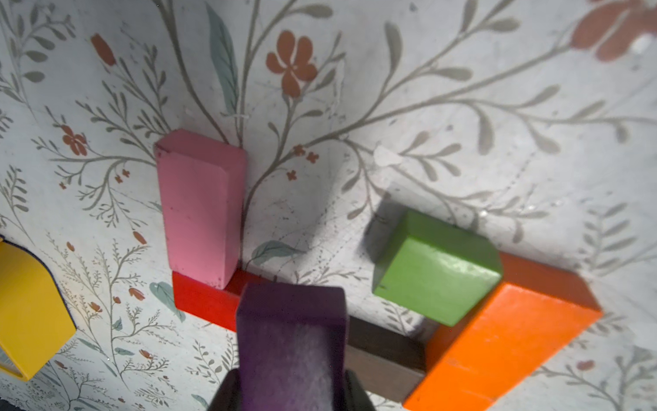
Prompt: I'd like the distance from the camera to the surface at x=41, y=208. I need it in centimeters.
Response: ~15.1 cm.

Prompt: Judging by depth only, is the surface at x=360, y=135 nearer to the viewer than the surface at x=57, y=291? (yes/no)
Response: Yes.

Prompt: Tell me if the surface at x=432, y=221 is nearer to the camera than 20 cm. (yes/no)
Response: Yes.

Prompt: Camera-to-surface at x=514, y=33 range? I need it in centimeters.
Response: ~7.7 cm.

